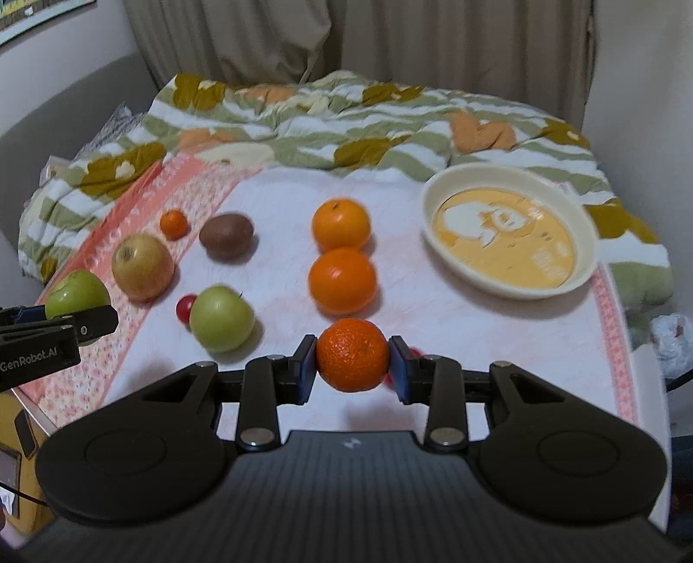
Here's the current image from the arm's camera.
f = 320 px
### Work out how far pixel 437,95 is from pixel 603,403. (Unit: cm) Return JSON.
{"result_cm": 114.1}

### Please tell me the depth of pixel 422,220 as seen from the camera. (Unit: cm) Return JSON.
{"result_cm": 29.8}

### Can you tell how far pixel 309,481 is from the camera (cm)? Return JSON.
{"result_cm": 4.5}

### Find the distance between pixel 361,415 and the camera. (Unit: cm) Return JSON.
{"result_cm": 21.6}

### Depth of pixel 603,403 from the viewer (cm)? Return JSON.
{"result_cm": 18.7}

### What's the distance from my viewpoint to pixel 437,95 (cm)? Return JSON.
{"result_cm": 104.3}

